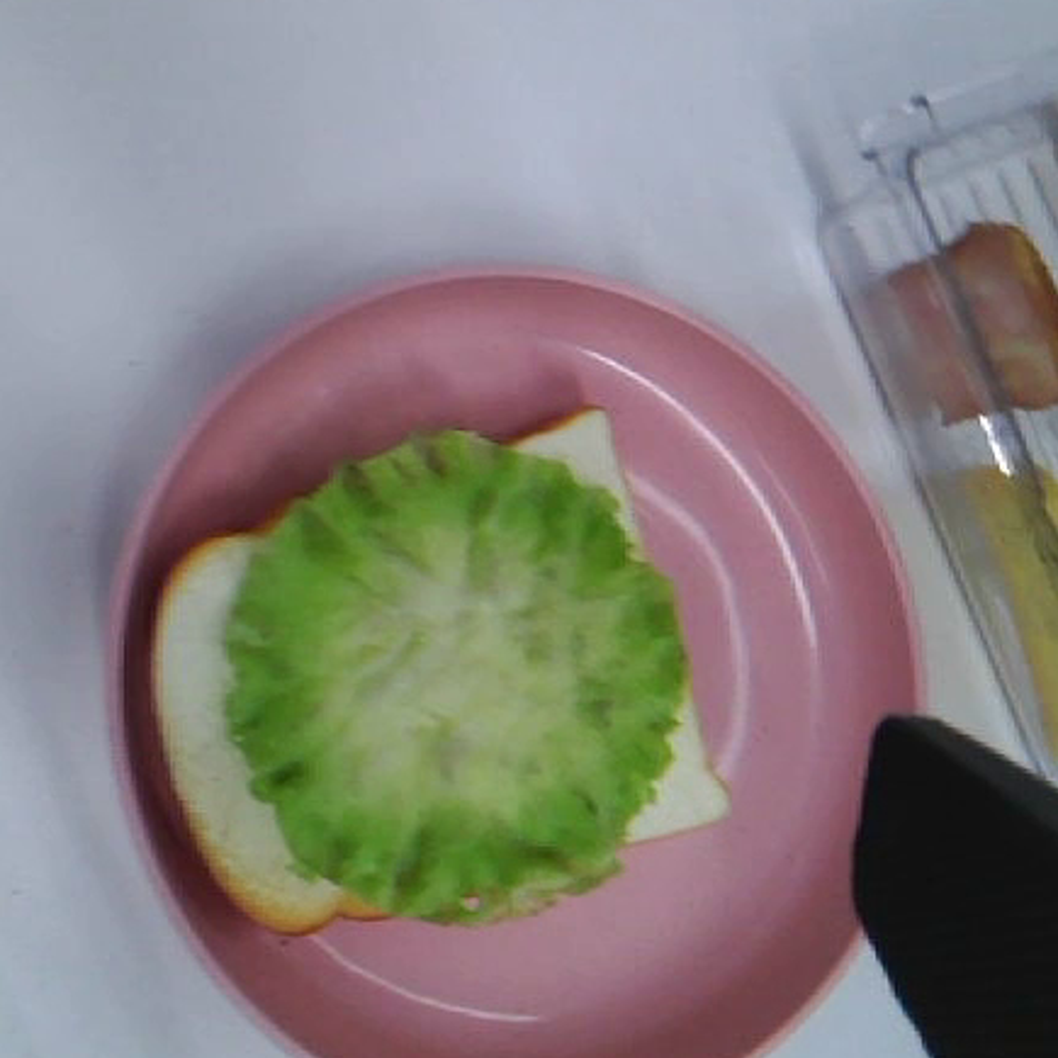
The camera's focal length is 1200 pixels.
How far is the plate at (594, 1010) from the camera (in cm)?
30.6
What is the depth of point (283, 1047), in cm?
27.9
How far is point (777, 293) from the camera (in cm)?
34.9
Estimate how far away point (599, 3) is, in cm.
34.7
